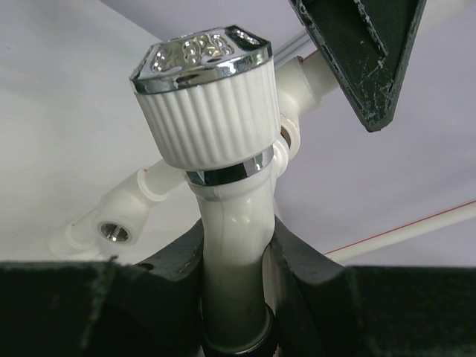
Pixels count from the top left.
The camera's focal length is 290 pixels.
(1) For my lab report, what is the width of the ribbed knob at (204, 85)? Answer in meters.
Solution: roughly 0.041 m
